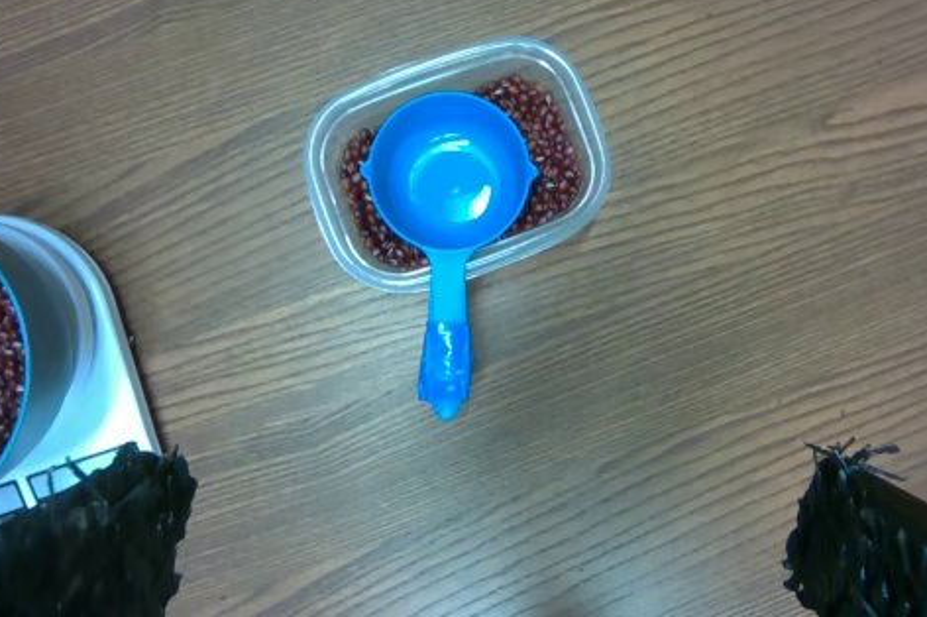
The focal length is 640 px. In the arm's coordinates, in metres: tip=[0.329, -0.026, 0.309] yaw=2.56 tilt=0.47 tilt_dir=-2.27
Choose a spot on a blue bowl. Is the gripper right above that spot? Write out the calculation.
Blue bowl: pixel (30, 303)
Spot straight below the gripper: (475, 345)
Offset right in the picture ≈ -0.220 m
Offset up in the picture ≈ 0.022 m
Picture right, in the arm's axes = (cos(yaw), sin(yaw)) = (cos(2.56), sin(2.56)) = (-0.836, 0.549)
Picture up, in the arm's axes = (-sin(yaw), cos(yaw)) = (-0.549, -0.836)
Move = offset right × picture right + offset up × picture up = -0.220 × (-0.836, 0.549) + 0.022 × (-0.549, -0.836) = (0.172, -0.139) m
New position = tip + move = (0.329, -0.026) + (0.172, -0.139) = (0.501, -0.165) m
Length of the move = √(0.172² + (-0.139)²) = 0.221 m
Lined up (within 0.02 m)? 0.221 ≥ 0.02, so no
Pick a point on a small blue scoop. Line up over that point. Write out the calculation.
Small blue scoop: pixel (450, 171)
Spot straight below the gripper: (475, 345)
Offset right in the picture ≈ -0.015 m
Offset up in the picture ≈ 0.099 m
Picture right, in the arm's axes = (cos(yaw), sin(yaw)) = (cos(2.56), sin(2.56)) = (-0.836, 0.549)
Picture up, in the arm's axes = (-sin(yaw), cos(yaw)) = (-0.549, -0.836)
Move = offset right × picture right + offset up × picture up = -0.015 × (-0.836, 0.549) + 0.099 × (-0.549, -0.836) = (-0.042, -0.091) m
New position = tip + move = (0.329, -0.026) + (-0.042, -0.091) = (0.287, -0.117) m
Length of the move = √((-0.042)² + (-0.091)²) = 0.100 m
Already lined up (within 0.02 m)? 0.100 ≥ 0.02, so no
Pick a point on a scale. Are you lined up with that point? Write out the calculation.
Scale: pixel (101, 421)
Spot straight below the gripper: (475, 345)
Offset right in the picture ≈ -0.224 m
Offset up in the picture ≈ -0.051 m
Picture right, in the arm's axes = (cos(yaw), sin(yaw)) = (cos(2.56), sin(2.56)) = (-0.836, 0.549)
Picture up, in the arm's axes = (-sin(yaw), cos(yaw)) = (-0.549, -0.836)
Move = offset right × picture right + offset up × picture up = -0.224 × (-0.836, 0.549) + (-0.051) × (-0.549, -0.836) = (0.215, -0.080) m
New position = tip + move = (0.329, -0.026) + (0.215, -0.080) = (0.544, -0.106) m
Length of the move = √(0.215² + (-0.080)²) = 0.229 m
Lined up (within 0.02 m)? 0.229 ≥ 0.02, so no
